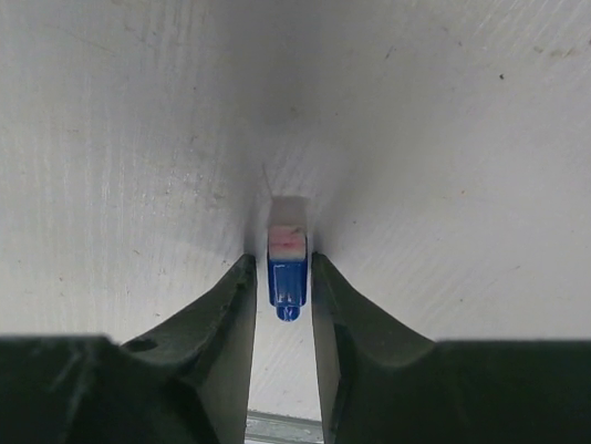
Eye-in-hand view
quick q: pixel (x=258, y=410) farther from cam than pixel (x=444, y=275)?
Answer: yes
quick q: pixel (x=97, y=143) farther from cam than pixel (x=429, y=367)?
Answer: yes
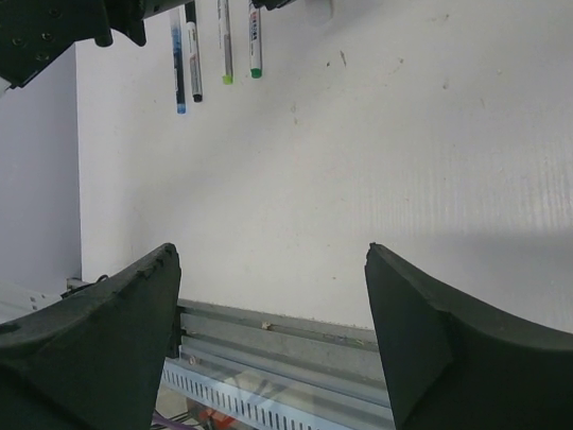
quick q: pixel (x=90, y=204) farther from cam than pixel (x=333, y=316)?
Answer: yes
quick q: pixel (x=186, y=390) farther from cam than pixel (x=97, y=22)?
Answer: yes
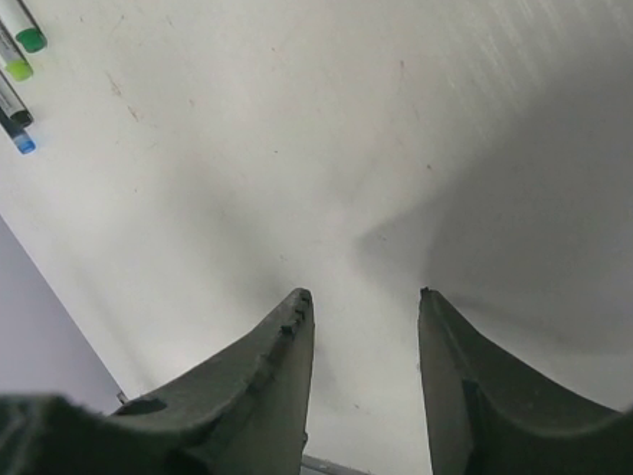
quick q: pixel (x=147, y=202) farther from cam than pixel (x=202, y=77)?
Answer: yes
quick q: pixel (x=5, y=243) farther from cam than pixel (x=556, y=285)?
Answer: yes
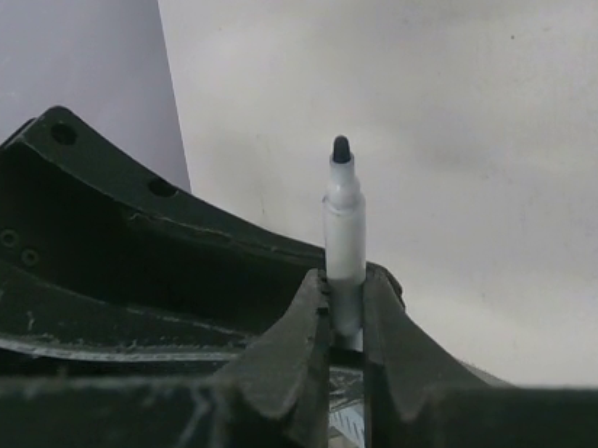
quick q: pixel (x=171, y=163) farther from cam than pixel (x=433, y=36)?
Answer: yes
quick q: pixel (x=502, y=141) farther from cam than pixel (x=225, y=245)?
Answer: yes
